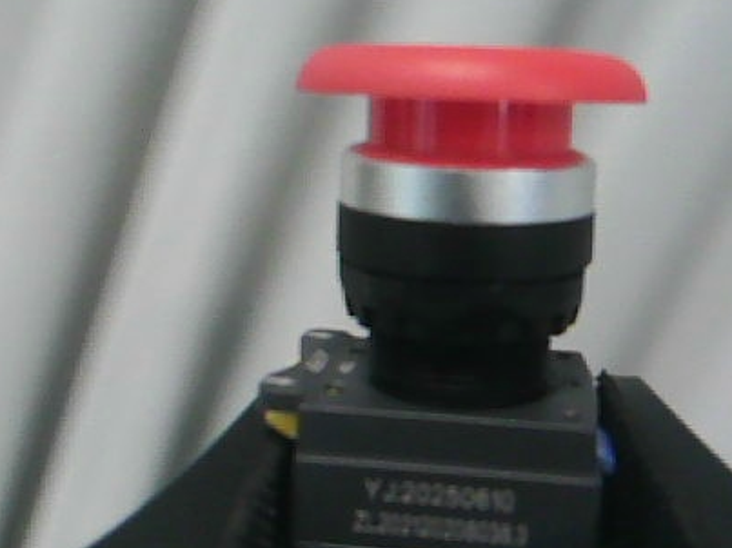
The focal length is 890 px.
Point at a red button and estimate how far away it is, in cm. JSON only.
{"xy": [469, 107], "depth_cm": 9.7}
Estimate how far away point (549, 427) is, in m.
0.090
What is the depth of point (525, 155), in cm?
9.9
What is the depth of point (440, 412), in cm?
9.2
